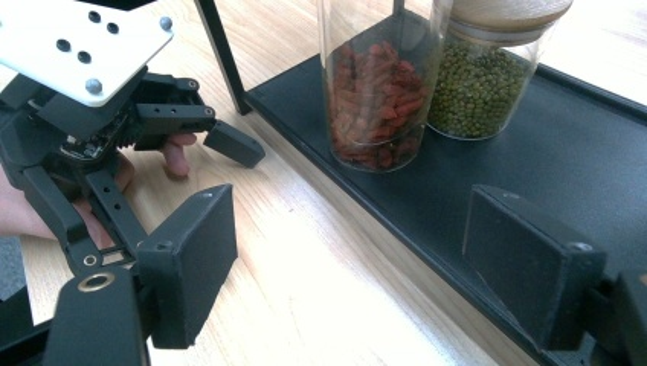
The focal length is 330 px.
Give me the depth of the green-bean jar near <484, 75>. 0.194 metres from the camera.
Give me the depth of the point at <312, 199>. 0.229 metres from the camera.
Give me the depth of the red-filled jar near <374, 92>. 0.173 metres from the camera.
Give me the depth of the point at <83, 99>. 0.125 metres from the camera.
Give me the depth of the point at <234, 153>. 0.239 metres from the camera.
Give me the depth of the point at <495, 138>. 0.231 metres from the camera.
